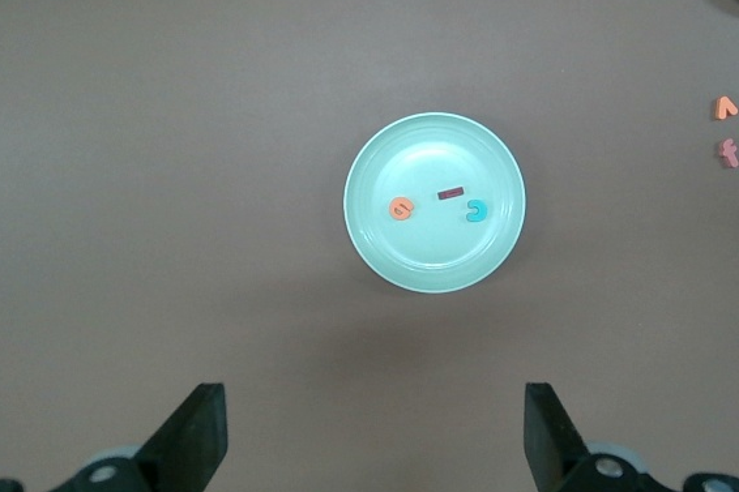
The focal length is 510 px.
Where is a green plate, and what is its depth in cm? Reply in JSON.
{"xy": [438, 239], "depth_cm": 57.4}
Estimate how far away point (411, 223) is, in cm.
57.1
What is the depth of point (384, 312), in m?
0.585
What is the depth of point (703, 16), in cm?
56.6
